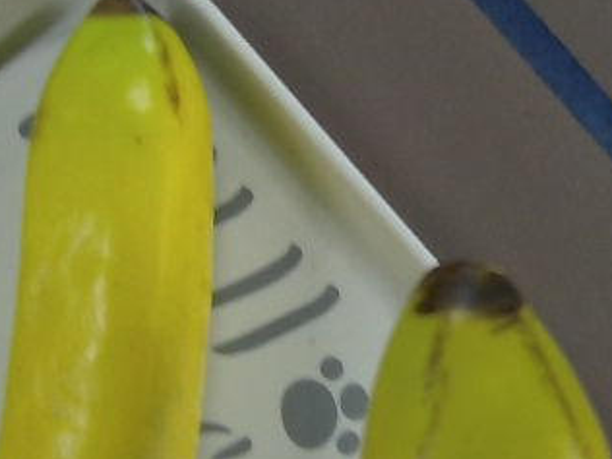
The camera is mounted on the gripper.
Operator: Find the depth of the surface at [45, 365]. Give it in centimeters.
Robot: 15.3 centimeters.
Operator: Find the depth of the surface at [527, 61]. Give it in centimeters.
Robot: 20.4 centimeters.
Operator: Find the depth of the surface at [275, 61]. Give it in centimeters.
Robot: 20.2 centimeters.
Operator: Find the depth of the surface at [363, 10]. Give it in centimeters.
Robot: 20.3 centimeters.
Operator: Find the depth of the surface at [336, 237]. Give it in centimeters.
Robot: 20.0 centimeters.
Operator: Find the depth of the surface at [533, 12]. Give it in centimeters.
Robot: 20.5 centimeters.
